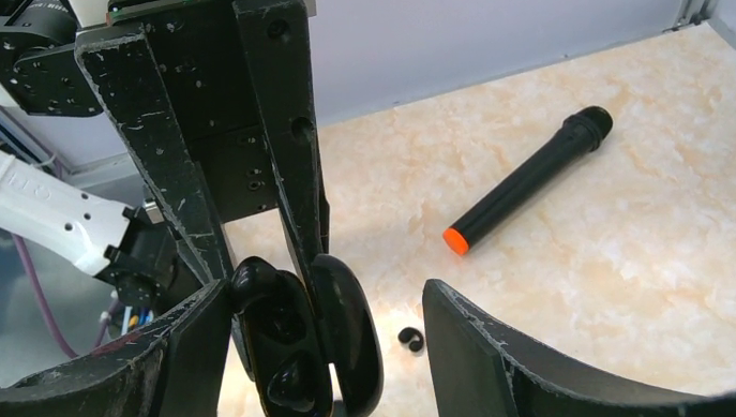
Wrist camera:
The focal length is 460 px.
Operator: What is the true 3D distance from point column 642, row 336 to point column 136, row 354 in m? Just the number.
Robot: 0.477
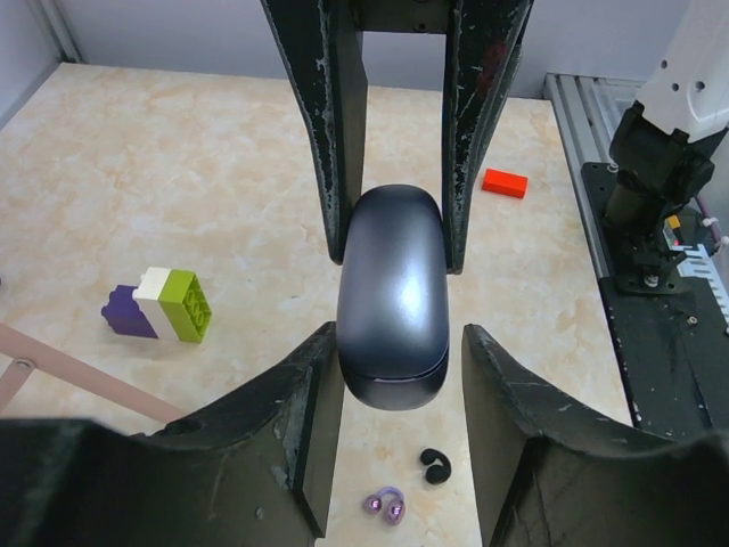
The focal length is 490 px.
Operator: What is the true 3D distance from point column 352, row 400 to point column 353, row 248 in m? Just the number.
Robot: 0.305
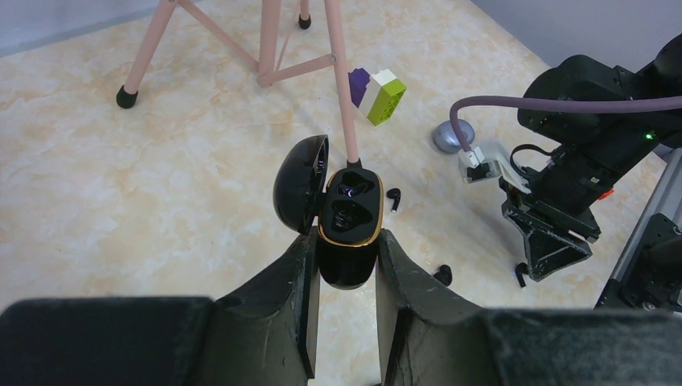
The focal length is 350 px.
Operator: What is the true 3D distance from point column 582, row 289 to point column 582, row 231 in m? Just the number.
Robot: 0.157
